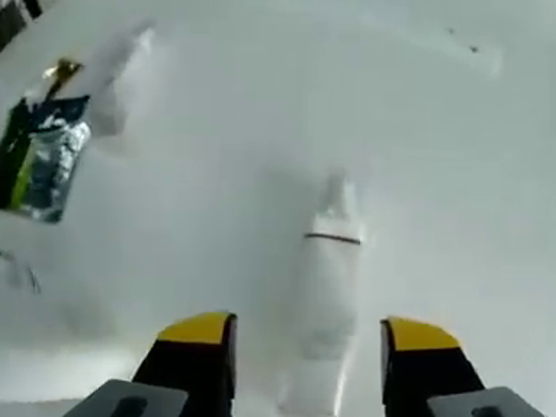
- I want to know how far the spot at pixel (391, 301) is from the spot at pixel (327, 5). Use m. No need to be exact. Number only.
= 0.28
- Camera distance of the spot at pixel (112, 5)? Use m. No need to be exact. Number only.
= 0.32
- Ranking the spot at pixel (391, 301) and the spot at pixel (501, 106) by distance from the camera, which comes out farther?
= spot at pixel (501, 106)
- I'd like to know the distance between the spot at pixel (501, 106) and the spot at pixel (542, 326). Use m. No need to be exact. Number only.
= 0.18
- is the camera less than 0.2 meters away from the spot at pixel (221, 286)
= yes
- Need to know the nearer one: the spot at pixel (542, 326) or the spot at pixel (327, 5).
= spot at pixel (542, 326)
